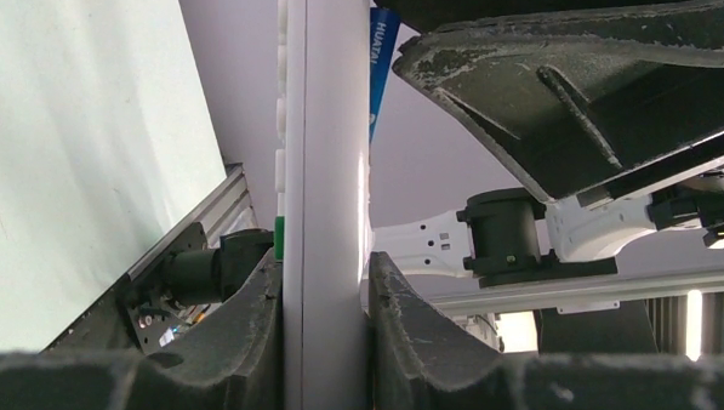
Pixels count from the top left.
Query: I need to know which of point (44, 227) and point (680, 74) is farther from the camera.
Result: Point (44, 227).
Query: please estimate depth for point (654, 292)
Give it in centimeters.
Result: 86.1 centimeters.
Query: Tell me how far it is between point (44, 227) and point (355, 61). Give it in centimeters.
Result: 40.7 centimeters.
Query: From where this photo was taken, how far away is point (123, 210) in centimeters?
Result: 52.8 centimeters.
